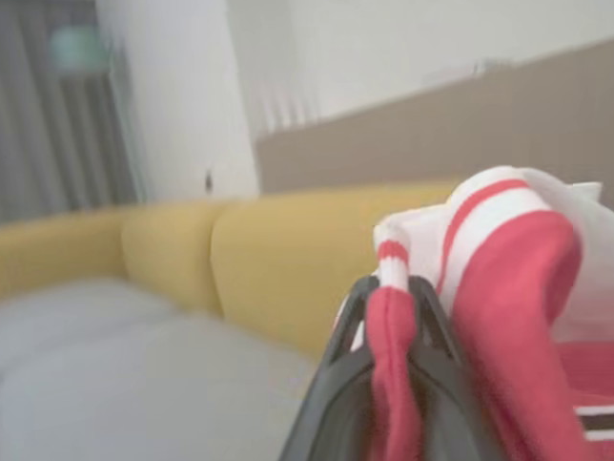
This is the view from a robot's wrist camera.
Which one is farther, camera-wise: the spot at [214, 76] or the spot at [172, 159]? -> spot at [172, 159]
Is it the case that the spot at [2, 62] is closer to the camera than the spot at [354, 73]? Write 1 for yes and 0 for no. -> 0
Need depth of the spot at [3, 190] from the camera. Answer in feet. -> 10.6
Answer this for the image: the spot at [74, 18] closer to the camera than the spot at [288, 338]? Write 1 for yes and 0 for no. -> 0
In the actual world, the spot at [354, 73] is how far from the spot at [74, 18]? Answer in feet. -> 8.8
